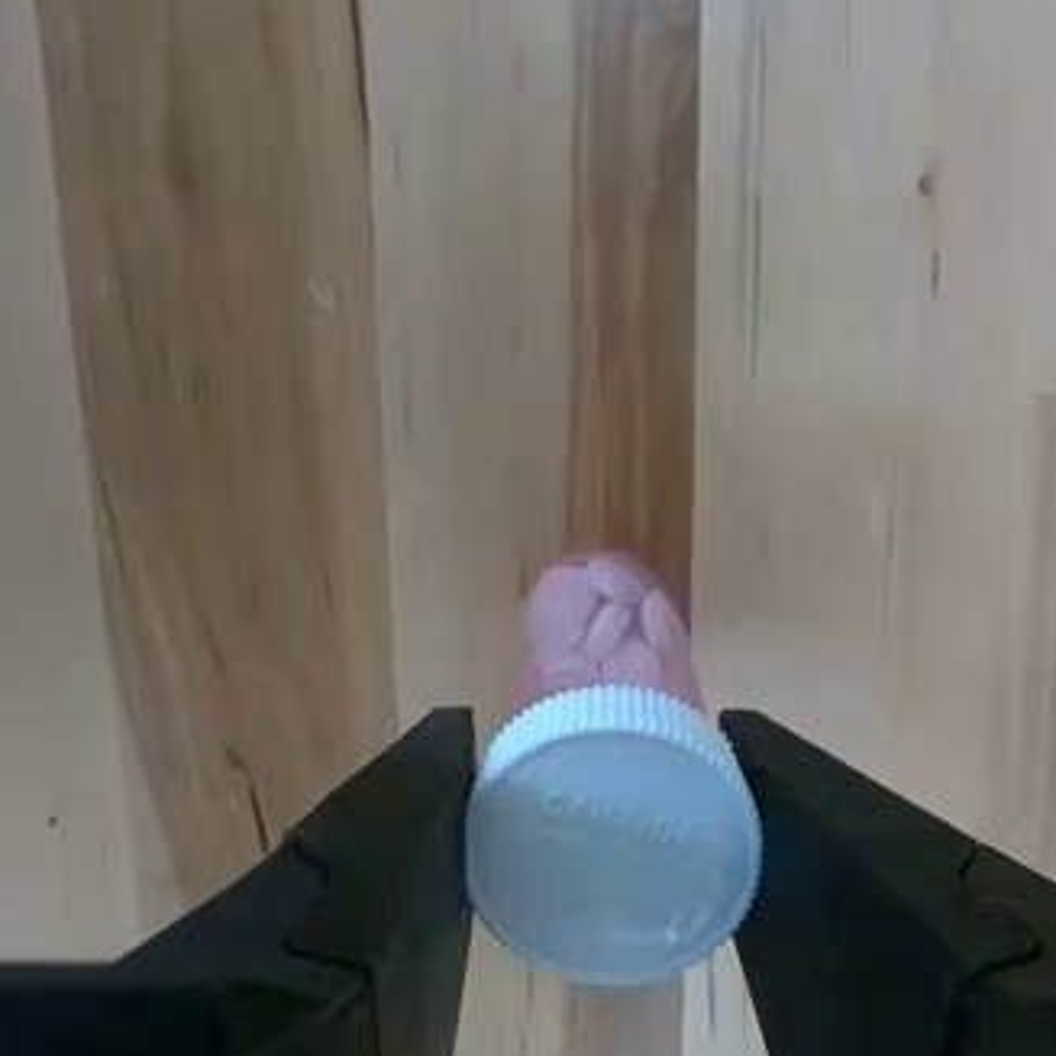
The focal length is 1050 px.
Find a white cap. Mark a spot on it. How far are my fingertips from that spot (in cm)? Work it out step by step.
Where the fingertips would meet: at (613, 762), depth: about 11.0 cm
White cap: at (615, 825), depth: about 9.1 cm
Forward = object depth - fingertip depth = 9.1 - 11.0 = -1.9 cm
Right of the fingertips: about -0.2 cm
Down from the fingertips: about 0.2 cm
Distance = sqrt(forward^2 + right^2 + down^2) = sqrt((-1.9)^2 + (-0.2)^2 + 0.2^2) = 1.9 cm
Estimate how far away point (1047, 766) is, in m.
0.159
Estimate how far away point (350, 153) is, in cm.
14.2
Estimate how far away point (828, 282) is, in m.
0.143
